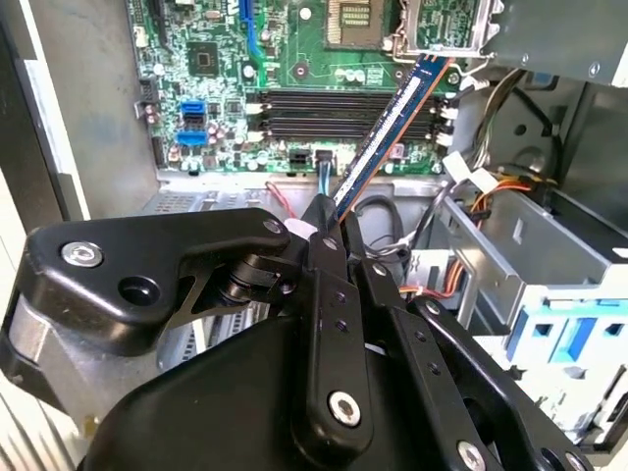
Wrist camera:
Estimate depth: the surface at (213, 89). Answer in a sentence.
From the viewpoint of this photo, the surface at (213, 89) is 29.6 cm away.
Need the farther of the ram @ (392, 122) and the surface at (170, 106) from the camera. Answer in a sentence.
Between the ram @ (392, 122) and the surface at (170, 106), the greater distance from the camera belongs to the surface at (170, 106).
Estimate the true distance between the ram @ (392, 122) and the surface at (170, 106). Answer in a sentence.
The straight-line distance between the ram @ (392, 122) and the surface at (170, 106) is 22.2 cm.
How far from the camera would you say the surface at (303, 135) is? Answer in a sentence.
From the lens, the surface at (303, 135) is about 31.4 cm away.
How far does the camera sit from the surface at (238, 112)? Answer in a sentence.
From the look of it, the surface at (238, 112) is 30.5 cm from the camera.
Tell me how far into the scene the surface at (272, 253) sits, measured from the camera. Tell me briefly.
The depth at the surface at (272, 253) is 10.9 cm.
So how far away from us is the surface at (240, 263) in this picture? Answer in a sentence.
Measured from the camera, the surface at (240, 263) is 10.2 cm away.
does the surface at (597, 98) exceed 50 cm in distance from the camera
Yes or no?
no
